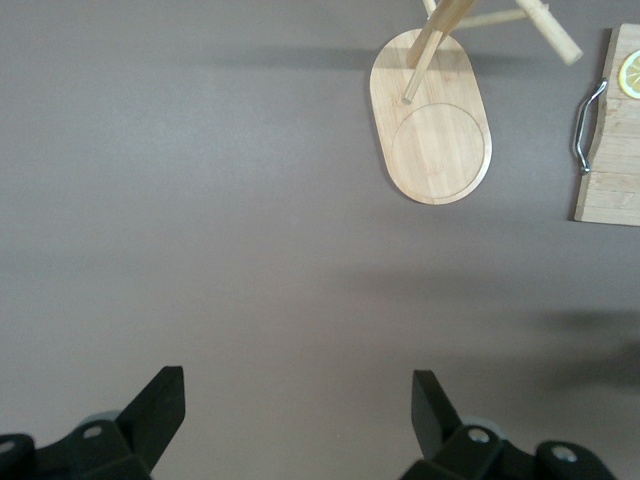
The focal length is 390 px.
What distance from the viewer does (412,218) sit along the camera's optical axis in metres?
0.528

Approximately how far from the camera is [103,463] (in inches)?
3.49

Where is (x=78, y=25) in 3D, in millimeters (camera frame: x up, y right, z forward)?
(281, -315, 495)

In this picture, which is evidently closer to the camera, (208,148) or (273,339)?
(208,148)

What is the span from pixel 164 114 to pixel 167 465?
0.533 metres

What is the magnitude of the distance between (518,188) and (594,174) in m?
0.091

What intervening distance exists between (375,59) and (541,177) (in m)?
0.268

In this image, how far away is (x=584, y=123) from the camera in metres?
0.496

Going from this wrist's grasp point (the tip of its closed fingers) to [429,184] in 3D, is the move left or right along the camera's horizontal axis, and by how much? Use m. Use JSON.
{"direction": "right", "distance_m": 0.150}

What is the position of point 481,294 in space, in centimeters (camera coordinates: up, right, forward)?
(-7.1, 22.3, 54.4)

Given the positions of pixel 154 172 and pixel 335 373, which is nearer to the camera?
pixel 154 172

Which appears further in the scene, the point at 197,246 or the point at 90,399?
the point at 90,399

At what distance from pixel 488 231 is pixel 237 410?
45.2 cm

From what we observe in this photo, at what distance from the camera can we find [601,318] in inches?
21.46

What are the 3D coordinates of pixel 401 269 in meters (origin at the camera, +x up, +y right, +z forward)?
(-0.035, 0.109, 0.541)

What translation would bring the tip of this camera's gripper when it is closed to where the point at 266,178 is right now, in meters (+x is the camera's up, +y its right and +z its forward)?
(0.151, -0.066, 0.359)

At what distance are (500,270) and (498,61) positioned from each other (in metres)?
0.274

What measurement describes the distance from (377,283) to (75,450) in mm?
470

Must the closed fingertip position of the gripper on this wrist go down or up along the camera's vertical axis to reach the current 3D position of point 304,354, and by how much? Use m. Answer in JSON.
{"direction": "down", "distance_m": 0.099}

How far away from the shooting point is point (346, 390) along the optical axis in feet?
1.895

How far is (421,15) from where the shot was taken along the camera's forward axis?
0.482 meters

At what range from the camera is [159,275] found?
55.2 centimetres

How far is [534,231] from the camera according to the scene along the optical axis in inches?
20.69

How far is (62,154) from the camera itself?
20.66 inches

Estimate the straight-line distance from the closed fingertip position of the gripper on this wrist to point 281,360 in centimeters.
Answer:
42.5
